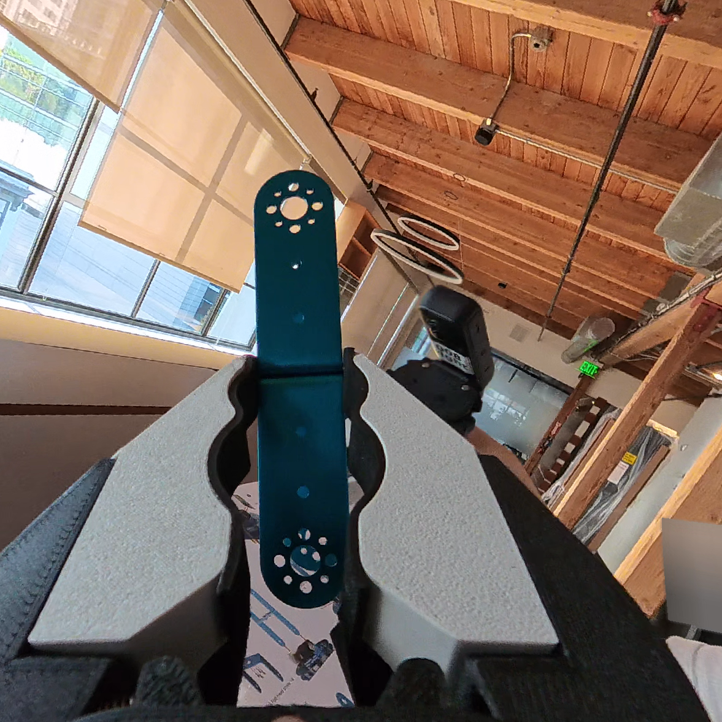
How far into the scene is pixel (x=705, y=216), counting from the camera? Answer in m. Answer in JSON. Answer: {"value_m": 2.9}
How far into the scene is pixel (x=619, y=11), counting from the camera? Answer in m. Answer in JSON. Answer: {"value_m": 2.6}
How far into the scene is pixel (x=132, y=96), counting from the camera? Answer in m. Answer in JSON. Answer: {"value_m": 3.5}
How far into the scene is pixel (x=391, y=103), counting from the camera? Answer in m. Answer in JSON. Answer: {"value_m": 5.2}
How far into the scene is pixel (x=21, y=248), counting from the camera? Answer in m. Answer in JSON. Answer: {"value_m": 3.5}
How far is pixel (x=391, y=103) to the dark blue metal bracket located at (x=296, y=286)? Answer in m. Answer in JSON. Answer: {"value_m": 5.6}
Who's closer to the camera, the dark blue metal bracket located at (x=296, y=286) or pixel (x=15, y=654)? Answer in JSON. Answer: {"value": "pixel (x=15, y=654)"}
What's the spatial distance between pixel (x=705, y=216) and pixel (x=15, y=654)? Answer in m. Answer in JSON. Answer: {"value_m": 3.5}
